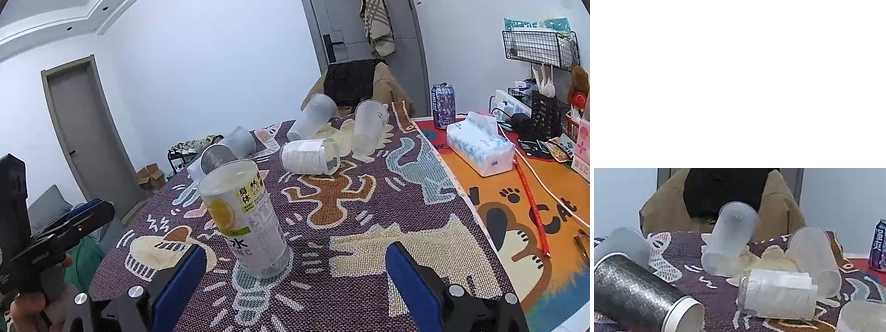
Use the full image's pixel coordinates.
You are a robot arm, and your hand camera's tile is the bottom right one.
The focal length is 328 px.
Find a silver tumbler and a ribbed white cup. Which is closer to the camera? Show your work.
Silver tumbler: at (645, 301), depth: about 35.3 cm
Ribbed white cup: at (778, 294), depth: about 43.1 cm
Compare the depths: 35.3 < 43.1
Answer: silver tumbler
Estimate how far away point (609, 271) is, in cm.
37.1
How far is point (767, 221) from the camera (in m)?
1.056
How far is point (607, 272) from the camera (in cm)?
37.0
